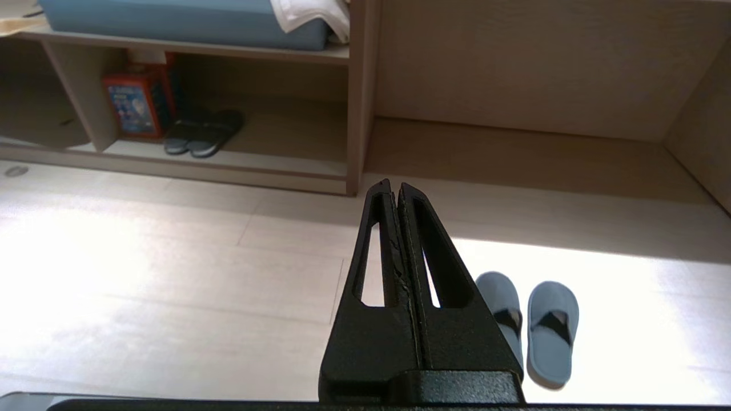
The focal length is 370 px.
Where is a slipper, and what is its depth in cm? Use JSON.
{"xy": [551, 303], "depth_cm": 83.0}
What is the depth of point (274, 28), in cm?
88.2
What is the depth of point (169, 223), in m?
1.03
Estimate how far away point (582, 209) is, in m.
1.15
